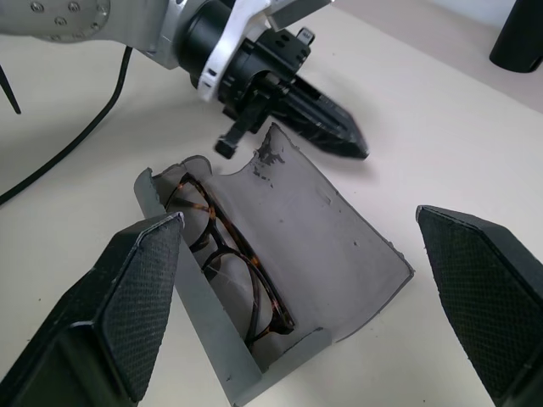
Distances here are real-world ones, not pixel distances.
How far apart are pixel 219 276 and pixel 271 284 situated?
0.034 metres

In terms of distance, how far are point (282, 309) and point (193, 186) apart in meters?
0.108

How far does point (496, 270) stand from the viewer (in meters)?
0.067

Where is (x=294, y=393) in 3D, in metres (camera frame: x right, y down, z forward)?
(0.014, 0.097, 0.169)

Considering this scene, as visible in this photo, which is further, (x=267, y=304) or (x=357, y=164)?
(x=357, y=164)

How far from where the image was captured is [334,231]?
0.767 feet

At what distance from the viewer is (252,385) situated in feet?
0.486

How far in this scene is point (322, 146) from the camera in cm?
25.7

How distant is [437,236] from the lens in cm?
9.1

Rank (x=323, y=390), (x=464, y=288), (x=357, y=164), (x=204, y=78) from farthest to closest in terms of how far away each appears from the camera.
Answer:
(x=357, y=164) > (x=204, y=78) > (x=323, y=390) > (x=464, y=288)

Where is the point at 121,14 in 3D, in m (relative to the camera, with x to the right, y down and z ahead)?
(-0.086, -0.111, 0.195)

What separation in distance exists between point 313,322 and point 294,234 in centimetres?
6.4

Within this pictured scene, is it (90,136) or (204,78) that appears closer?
(204,78)

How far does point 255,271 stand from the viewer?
8.53 inches

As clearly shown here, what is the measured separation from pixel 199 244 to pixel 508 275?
18.5 cm

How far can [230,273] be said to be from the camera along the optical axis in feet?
0.712

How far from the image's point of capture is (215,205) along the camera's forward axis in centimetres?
24.5
